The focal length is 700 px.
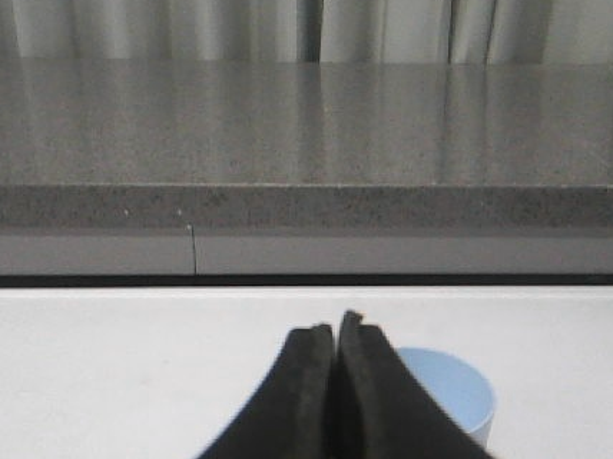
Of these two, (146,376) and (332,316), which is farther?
(332,316)

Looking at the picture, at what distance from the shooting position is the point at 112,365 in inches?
20.64

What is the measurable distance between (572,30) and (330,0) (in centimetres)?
42.9

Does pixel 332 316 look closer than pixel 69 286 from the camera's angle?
Yes

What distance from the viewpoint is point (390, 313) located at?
1.927 ft

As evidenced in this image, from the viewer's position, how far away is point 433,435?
8.3cm

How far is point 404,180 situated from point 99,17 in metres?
0.773

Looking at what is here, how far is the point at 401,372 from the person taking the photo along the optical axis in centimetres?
10.2

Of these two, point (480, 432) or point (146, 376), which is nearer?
point (480, 432)

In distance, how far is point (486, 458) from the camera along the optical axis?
0.253 ft

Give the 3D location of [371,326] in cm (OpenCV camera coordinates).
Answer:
(1.1, 1.7, 12.3)

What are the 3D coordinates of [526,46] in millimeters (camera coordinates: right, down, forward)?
(381, -317, 1198)

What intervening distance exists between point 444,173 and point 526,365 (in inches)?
7.32

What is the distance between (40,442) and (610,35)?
1095mm

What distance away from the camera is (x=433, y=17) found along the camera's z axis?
1140 mm

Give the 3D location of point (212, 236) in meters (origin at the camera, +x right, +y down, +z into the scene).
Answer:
(-0.083, 0.006, 0.627)

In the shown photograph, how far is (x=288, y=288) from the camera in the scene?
631 mm

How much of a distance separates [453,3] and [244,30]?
1.160 ft

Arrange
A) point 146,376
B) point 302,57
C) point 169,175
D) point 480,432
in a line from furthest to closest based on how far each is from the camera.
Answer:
1. point 302,57
2. point 169,175
3. point 146,376
4. point 480,432

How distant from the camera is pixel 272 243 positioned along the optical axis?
2.065 feet

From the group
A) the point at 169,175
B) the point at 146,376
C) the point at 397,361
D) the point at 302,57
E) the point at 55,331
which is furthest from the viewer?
the point at 302,57

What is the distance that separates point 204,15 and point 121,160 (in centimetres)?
56.4

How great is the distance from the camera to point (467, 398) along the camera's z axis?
0.374 m
